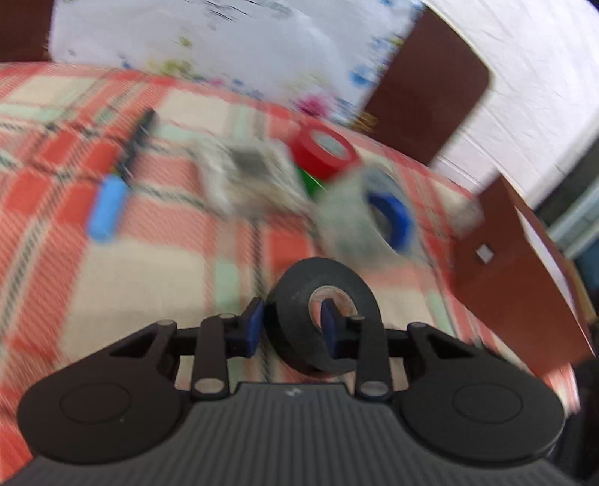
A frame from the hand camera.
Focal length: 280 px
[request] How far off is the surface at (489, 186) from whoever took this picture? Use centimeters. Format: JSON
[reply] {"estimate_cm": 29.4}
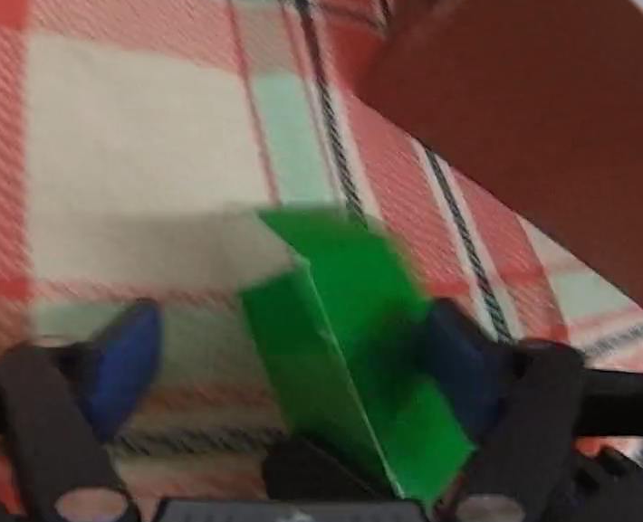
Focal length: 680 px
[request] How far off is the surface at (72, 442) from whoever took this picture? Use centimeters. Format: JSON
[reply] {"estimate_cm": 7.2}
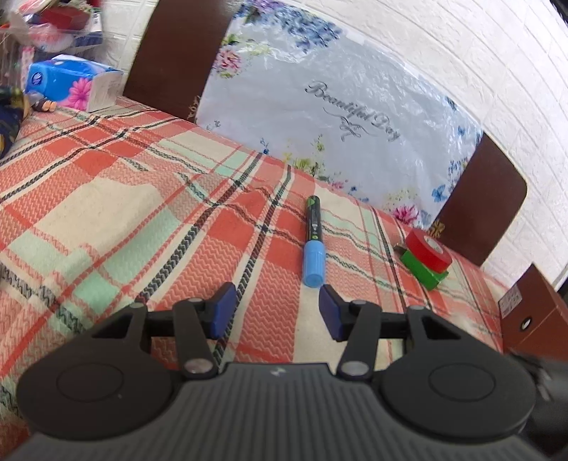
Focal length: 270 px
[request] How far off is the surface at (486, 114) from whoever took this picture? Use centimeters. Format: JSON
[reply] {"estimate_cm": 33.3}
